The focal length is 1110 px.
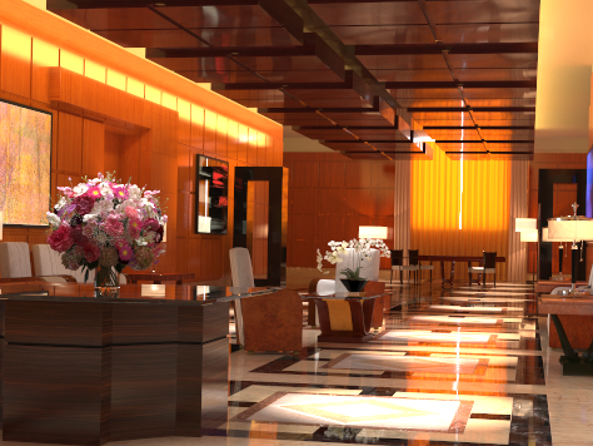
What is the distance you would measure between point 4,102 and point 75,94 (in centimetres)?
183

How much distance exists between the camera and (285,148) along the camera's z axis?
33.7 metres

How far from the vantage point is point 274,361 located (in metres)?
9.51

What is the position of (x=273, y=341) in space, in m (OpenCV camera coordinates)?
(-0.21, 1.07, 9.98)

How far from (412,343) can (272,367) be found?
9.09ft

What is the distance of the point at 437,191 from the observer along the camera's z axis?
107 ft

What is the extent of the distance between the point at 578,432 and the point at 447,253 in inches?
1046

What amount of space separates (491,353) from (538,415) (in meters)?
3.79

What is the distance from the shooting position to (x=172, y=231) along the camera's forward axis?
1834cm

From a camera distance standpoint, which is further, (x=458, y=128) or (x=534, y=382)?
(x=458, y=128)

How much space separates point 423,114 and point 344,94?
9.23 ft

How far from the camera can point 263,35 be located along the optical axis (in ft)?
40.0

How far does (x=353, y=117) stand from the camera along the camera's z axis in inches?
783

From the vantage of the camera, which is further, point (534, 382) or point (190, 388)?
point (534, 382)

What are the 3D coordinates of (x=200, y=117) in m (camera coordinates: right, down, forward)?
(-1.75, -1.93, 20.33)

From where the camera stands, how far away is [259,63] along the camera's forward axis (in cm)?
1410

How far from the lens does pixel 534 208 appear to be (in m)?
32.1

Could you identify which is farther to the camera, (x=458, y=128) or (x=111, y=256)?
(x=458, y=128)

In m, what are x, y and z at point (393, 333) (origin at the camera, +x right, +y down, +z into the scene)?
(1.11, 1.27, 12.65)

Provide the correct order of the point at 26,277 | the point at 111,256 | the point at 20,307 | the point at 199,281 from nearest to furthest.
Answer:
the point at 20,307
the point at 111,256
the point at 26,277
the point at 199,281

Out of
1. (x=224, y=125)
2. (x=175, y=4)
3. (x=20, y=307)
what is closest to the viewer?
(x=20, y=307)

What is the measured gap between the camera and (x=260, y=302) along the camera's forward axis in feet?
32.7

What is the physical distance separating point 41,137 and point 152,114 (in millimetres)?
3792
